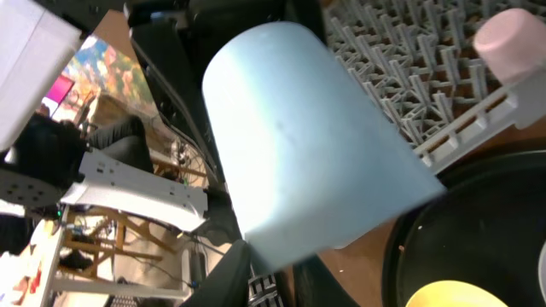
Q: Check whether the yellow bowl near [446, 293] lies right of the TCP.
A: Yes.
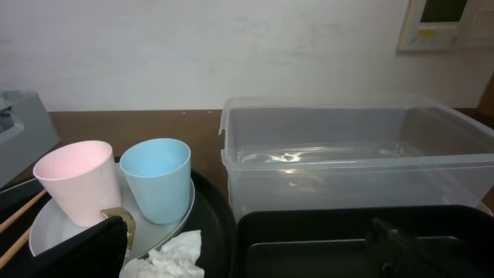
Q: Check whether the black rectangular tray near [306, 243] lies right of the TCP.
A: Yes.
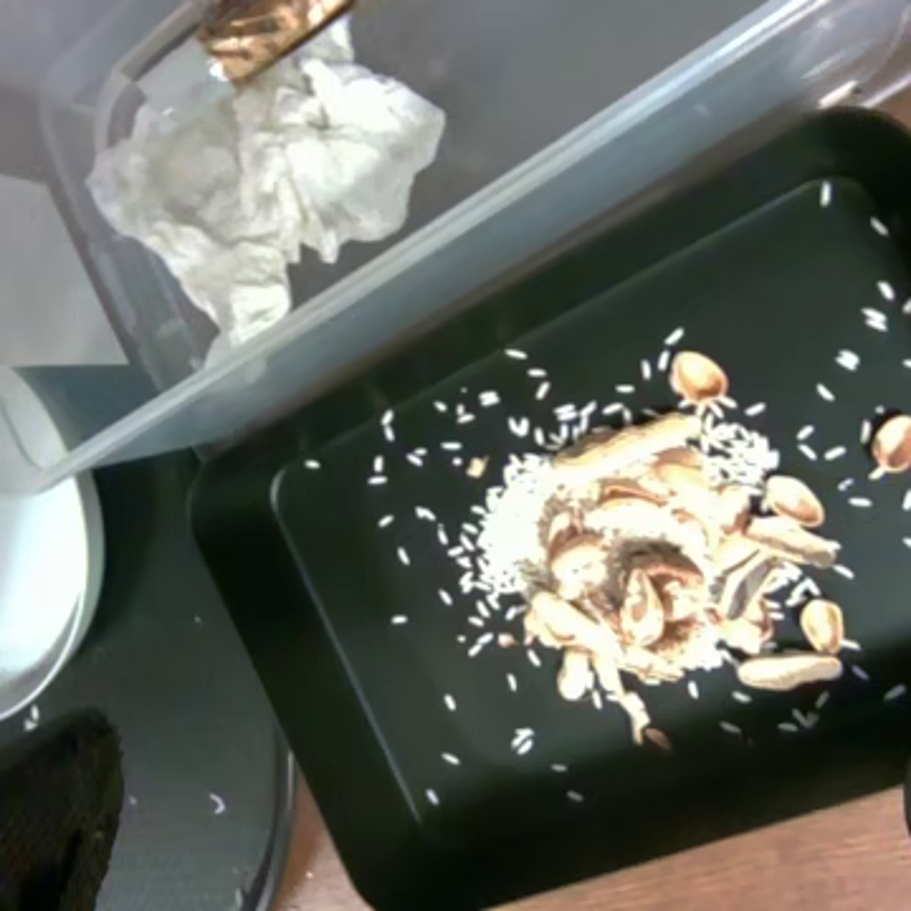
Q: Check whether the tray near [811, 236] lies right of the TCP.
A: Yes.
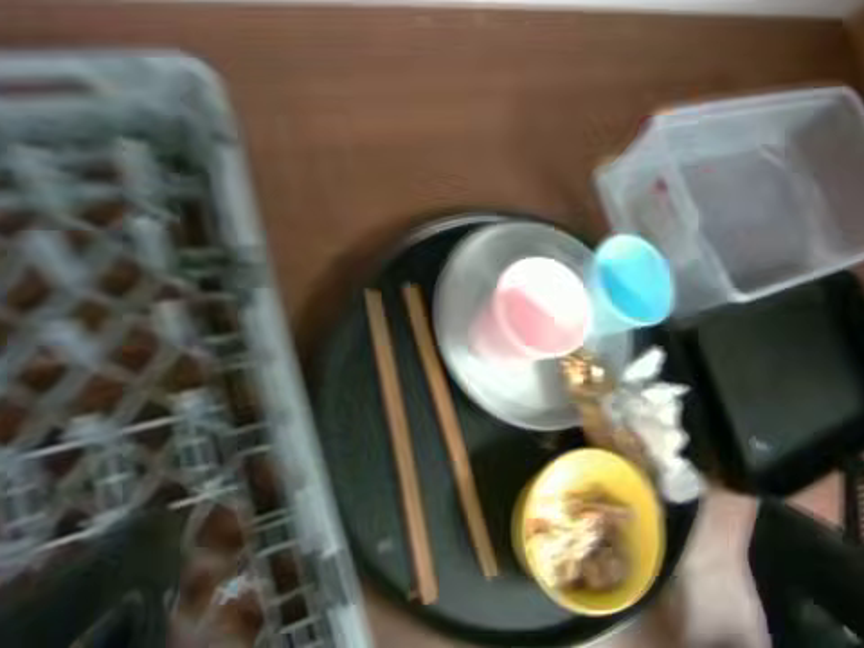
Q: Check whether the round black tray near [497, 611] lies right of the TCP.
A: Yes.
